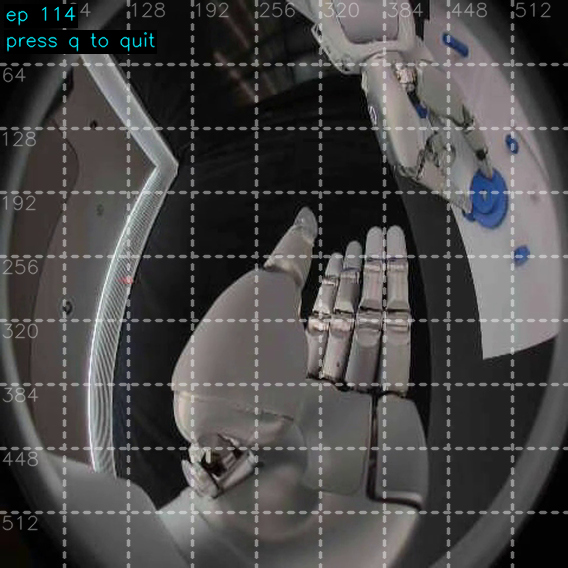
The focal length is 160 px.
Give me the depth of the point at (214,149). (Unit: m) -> 1.192 m.
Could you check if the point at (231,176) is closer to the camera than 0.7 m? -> No.
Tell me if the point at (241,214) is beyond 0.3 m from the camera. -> Yes.
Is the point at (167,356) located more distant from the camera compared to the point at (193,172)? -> No.
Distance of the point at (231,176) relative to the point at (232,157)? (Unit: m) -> 0.225 m.
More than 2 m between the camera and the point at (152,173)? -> No.
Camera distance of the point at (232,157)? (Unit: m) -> 1.028 m.
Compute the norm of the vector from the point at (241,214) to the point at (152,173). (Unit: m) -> 1.147 m.
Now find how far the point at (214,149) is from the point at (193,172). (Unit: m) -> 0.260 m.
